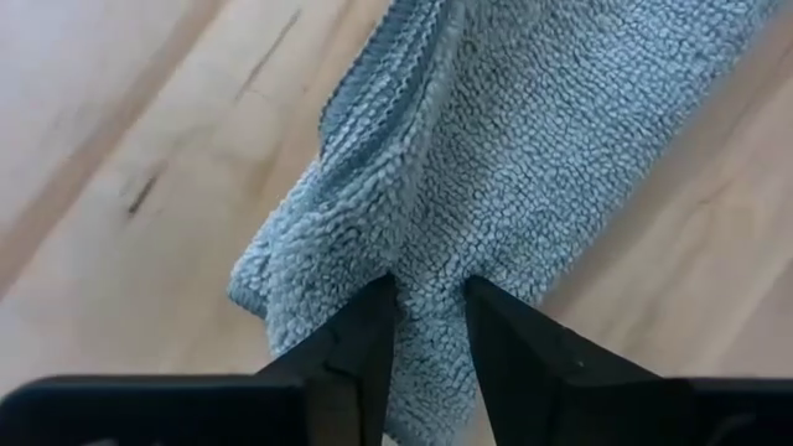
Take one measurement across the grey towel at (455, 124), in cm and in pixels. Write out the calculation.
True size: about 7.7 cm
Endpoints: (362, 55), (599, 231)
Apparent size = sqrt((599 - 362)^2 + (231 - 55)^2) = 295 px
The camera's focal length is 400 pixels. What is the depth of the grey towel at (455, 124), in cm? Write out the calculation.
Distance from the camera = focal length * true size / apparent size = 400 * 7.7 / 295 = 10.4 cm
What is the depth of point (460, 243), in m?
0.10
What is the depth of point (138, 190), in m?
0.10
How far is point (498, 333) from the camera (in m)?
0.08
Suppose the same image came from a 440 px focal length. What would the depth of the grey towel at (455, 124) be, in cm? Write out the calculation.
Distance from the camera = focal length * true size / apparent size = 440 * 7.7 / 295 = 11.5 cm
